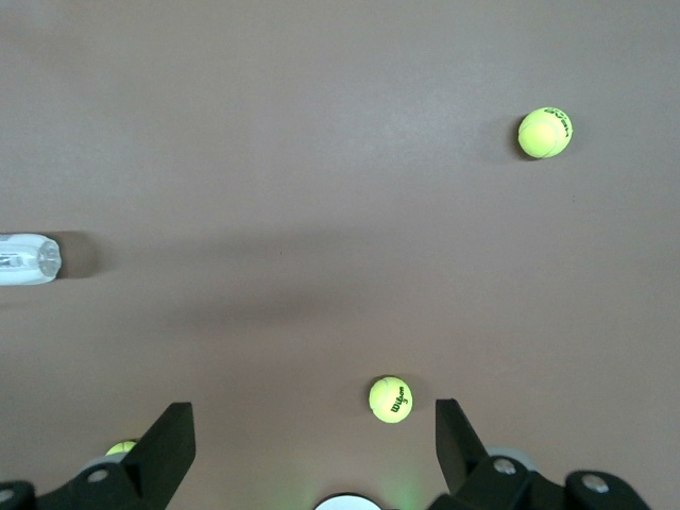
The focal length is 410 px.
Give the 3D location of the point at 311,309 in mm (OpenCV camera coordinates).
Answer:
(-49, 85, 660)

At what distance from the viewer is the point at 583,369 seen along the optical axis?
2.190ft

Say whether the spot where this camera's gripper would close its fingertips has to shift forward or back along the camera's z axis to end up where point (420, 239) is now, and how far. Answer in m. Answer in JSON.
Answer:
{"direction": "forward", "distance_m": 0.468}

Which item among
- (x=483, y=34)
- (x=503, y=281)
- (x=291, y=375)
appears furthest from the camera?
(x=291, y=375)

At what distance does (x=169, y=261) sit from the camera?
0.651 metres

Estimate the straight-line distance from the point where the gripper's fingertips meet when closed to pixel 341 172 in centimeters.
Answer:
48.7

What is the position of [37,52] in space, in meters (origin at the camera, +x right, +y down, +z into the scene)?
(-0.441, -0.295, 0.590)

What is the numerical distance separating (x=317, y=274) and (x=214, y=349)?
216mm

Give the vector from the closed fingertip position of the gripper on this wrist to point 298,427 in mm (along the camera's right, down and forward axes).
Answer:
(-66, 235, 542)

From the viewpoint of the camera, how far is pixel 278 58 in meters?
0.582

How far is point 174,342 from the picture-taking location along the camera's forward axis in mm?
679

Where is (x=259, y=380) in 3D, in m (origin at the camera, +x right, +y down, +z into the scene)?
(-0.139, 0.209, 0.689)

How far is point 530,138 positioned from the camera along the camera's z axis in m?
0.558

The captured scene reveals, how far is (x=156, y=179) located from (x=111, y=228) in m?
0.112

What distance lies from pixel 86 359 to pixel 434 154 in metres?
0.660

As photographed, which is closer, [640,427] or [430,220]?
[430,220]

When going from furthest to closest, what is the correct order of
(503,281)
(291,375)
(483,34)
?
(291,375)
(503,281)
(483,34)

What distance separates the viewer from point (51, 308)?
673 millimetres

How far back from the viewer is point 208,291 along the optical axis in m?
0.659

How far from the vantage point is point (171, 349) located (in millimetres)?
682

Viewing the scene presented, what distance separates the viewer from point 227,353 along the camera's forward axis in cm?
68.0

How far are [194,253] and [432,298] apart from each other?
15.03 inches

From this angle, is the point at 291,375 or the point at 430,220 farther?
the point at 291,375

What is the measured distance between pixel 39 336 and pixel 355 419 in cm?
55.0

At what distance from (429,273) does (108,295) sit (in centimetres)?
51.9

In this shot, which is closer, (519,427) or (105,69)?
(105,69)

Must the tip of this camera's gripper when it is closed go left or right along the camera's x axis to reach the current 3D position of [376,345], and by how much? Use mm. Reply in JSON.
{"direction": "right", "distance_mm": 66}
